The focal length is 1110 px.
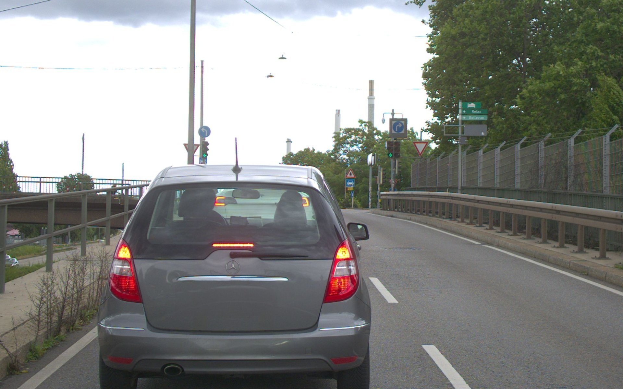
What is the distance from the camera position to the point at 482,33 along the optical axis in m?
36.9

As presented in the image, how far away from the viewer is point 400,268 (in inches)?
702

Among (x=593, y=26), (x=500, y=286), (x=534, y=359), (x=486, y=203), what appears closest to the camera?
(x=534, y=359)

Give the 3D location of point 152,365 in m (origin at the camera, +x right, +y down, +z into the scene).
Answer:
(-0.94, 1.04, 6.66)

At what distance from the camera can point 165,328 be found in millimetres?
6787

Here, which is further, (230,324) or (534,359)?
(534,359)

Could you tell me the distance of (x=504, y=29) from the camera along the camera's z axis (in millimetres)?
36833

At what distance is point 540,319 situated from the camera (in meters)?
11.7

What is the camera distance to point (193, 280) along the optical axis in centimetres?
680

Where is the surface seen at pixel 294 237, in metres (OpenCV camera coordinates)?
(-0.10, 0.31, 7.36)

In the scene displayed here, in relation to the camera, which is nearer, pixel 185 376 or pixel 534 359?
pixel 185 376

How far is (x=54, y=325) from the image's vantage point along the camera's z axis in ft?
30.6

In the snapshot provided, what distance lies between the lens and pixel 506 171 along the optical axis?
1224 inches

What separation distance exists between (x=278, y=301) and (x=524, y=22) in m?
32.6

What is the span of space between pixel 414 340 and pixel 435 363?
1.30 meters

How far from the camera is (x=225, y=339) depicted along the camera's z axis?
22.3ft

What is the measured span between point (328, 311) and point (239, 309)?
55 centimetres

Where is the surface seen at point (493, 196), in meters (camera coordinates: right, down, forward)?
(5.21, 0.16, 31.47)

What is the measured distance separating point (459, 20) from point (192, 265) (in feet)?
118

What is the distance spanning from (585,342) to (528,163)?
1862 centimetres

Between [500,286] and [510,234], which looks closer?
[500,286]

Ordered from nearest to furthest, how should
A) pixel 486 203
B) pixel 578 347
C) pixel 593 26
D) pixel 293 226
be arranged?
pixel 293 226 < pixel 578 347 < pixel 486 203 < pixel 593 26

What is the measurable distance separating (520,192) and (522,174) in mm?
985
